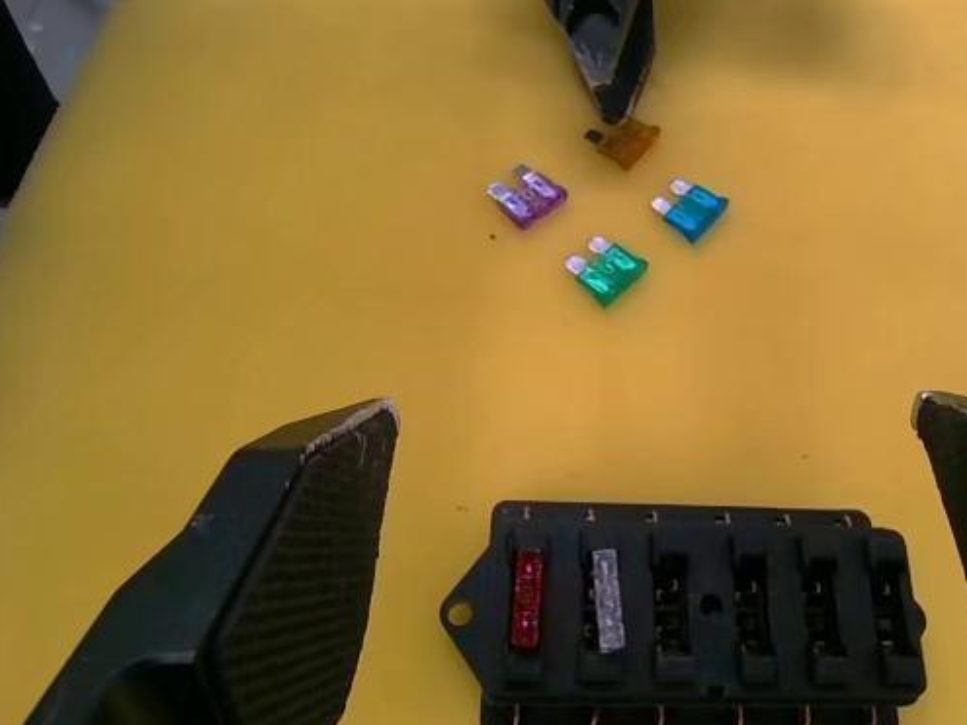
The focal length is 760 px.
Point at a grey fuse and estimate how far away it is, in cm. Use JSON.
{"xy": [606, 598], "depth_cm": 14.8}
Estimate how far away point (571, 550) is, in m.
0.155
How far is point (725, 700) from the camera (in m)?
0.149
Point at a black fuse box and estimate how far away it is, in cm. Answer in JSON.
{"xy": [690, 618], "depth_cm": 15.2}
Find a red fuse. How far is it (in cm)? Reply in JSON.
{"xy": [528, 598], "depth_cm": 14.6}
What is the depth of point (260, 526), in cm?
6.6
